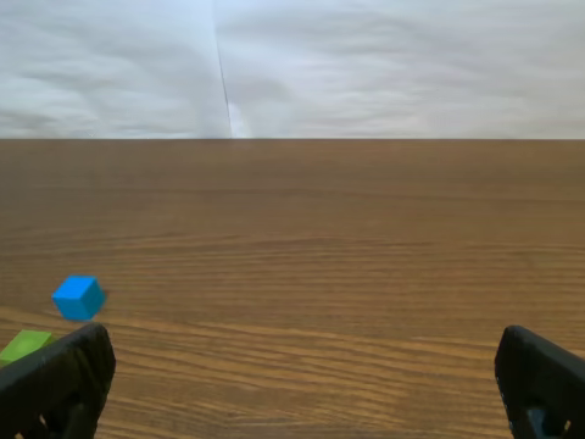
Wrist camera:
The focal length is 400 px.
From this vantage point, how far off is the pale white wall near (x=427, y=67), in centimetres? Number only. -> 54.9
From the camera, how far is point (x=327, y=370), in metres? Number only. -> 0.286
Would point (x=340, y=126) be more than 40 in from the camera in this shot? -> no
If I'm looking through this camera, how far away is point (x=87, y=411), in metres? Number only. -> 0.091
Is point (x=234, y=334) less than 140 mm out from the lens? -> no
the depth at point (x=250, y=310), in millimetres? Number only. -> 343
